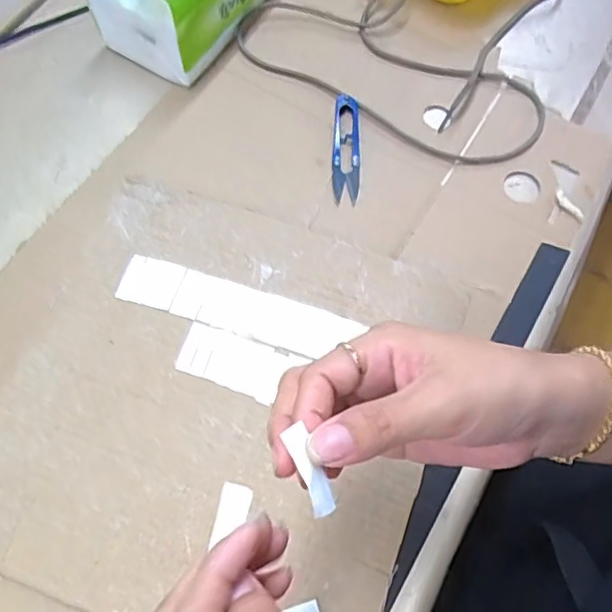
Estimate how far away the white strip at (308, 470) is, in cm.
22.8
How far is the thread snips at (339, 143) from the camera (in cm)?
48.7
